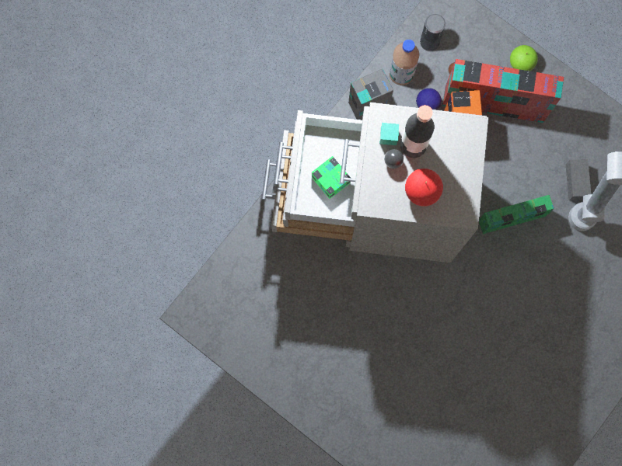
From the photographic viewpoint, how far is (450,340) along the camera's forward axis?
103.10 inches

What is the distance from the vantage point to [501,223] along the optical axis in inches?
101.63

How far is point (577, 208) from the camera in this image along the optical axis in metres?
2.65

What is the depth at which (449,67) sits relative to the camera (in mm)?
2736

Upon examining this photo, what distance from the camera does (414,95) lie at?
274.8cm

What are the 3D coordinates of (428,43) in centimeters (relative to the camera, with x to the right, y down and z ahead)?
(31.3, -50.3, 272.0)

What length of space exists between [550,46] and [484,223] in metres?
1.37

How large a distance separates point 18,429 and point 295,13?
69.76 inches

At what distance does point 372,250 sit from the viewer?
262.2 centimetres

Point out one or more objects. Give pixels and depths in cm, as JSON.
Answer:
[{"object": "block", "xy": [389, 133], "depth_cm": 223.6}, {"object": "ball", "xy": [429, 99], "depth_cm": 267.6}]

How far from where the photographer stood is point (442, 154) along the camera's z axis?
2.27 metres

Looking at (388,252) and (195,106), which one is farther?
(195,106)

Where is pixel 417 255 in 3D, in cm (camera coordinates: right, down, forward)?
(27.4, 5.9, 261.9)

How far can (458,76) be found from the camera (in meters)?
2.54

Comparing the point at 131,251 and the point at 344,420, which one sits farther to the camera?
the point at 131,251

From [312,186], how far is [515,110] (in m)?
0.62

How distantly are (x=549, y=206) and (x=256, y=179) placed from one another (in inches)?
52.18

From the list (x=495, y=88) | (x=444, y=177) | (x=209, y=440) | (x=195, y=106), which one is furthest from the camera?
(x=195, y=106)
